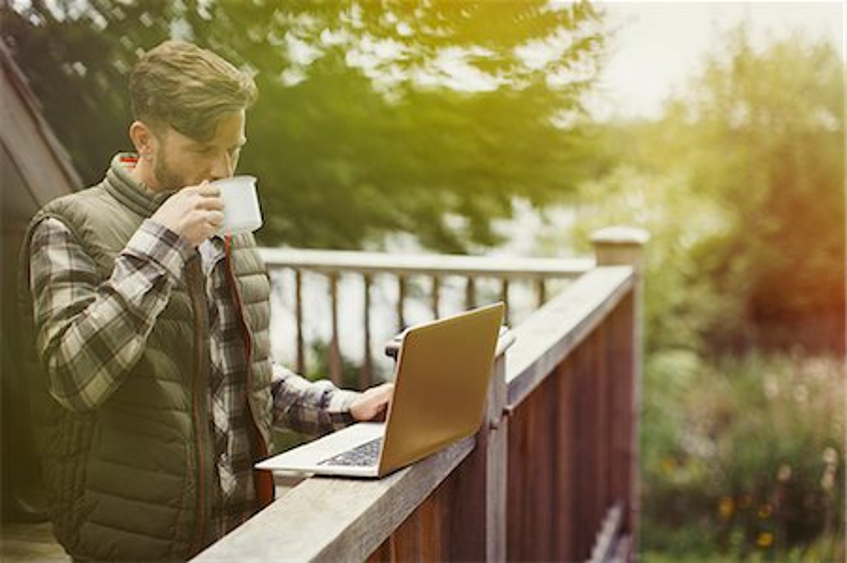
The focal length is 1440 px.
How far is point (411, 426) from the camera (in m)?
1.624
